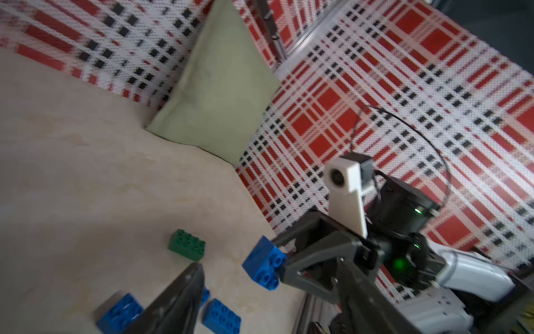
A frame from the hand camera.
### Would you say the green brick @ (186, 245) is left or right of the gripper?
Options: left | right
left

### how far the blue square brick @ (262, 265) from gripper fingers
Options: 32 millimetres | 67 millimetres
67 millimetres

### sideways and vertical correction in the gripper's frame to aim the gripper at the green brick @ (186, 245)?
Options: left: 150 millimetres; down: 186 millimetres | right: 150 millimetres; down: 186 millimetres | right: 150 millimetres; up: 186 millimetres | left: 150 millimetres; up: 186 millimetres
left: 150 millimetres; down: 186 millimetres

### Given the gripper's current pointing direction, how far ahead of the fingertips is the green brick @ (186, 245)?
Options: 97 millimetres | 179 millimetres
179 millimetres

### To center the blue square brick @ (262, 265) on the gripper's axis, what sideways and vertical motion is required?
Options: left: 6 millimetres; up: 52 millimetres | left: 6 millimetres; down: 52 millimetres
left: 6 millimetres; down: 52 millimetres

